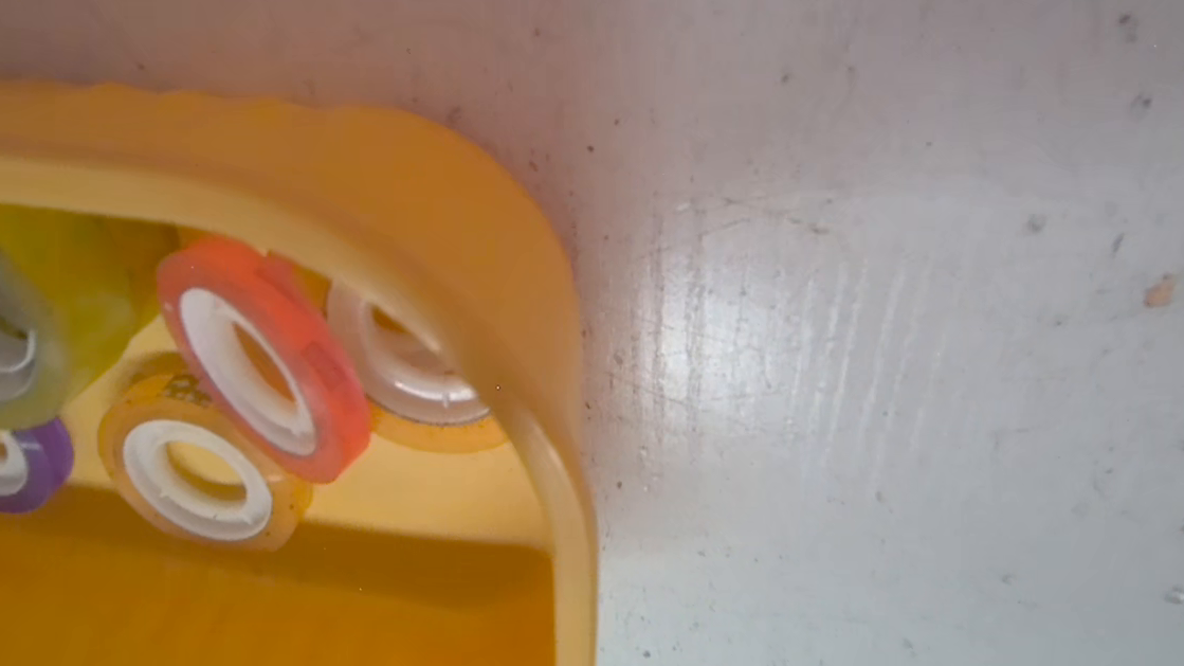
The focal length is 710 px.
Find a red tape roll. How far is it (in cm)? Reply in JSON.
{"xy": [233, 304], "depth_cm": 13.6}
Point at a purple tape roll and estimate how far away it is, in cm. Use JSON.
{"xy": [15, 480], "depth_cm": 20.0}
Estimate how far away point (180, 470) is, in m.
0.194
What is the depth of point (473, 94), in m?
0.132
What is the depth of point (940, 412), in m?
0.147
